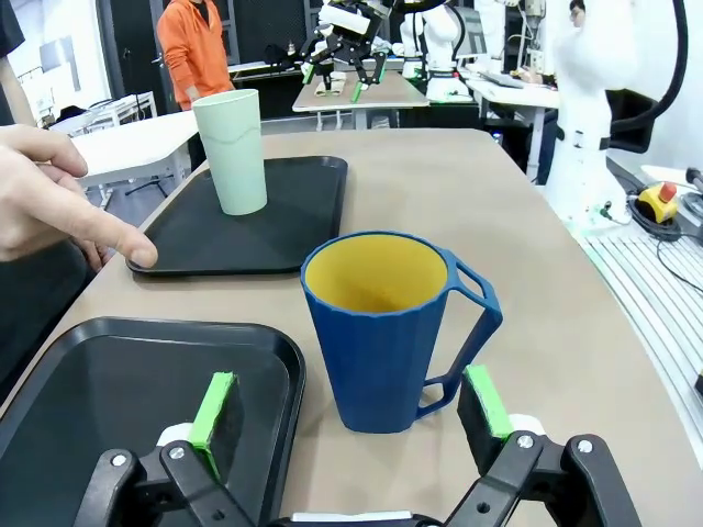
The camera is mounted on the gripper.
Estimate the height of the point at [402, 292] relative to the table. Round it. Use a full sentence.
The point at [402, 292] is 8 centimetres above the table.
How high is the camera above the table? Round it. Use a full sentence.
The lens's height over the table is 23 centimetres.
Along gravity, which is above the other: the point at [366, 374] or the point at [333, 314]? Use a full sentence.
The one that's higher is the point at [333, 314].
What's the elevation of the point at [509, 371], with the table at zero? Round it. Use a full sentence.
Relative to the table, the height of the point at [509, 371] is 0 centimetres.
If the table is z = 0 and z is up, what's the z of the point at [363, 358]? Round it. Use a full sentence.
Measured up from the table, the point at [363, 358] is at 9 centimetres.
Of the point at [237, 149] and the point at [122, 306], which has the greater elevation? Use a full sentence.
Of the point at [237, 149] and the point at [122, 306], the point at [237, 149] is higher.
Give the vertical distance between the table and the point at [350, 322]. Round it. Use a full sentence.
Measured up from the table, the point at [350, 322] is at 11 centimetres.
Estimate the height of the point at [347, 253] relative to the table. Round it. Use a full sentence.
The point at [347, 253] is 11 centimetres above the table.
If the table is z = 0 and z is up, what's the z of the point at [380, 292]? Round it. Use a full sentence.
The point at [380, 292] is 7 centimetres above the table.
